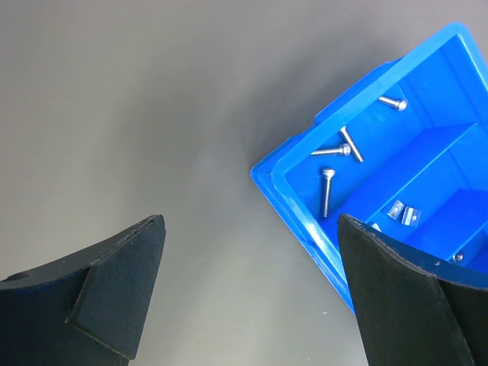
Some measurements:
(1) is the blue tray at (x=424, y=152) more right than the gripper fingers
Solution: Yes
(2) Robot self-check: advance 30 centimeters in gripper direction; still short of the blue tray?
Solution: No
